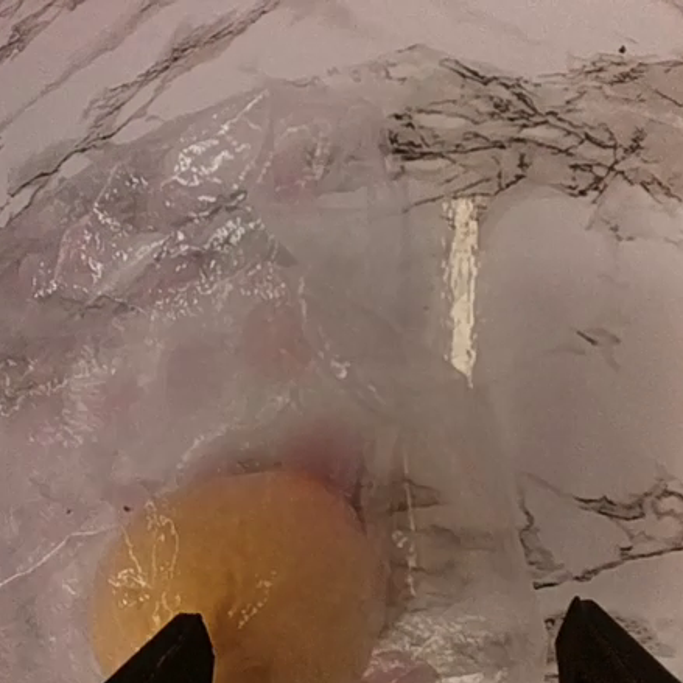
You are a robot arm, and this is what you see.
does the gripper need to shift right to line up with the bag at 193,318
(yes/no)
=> no
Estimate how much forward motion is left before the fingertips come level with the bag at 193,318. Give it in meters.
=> 0.117m
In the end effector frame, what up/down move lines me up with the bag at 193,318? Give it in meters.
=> up: 0.020m
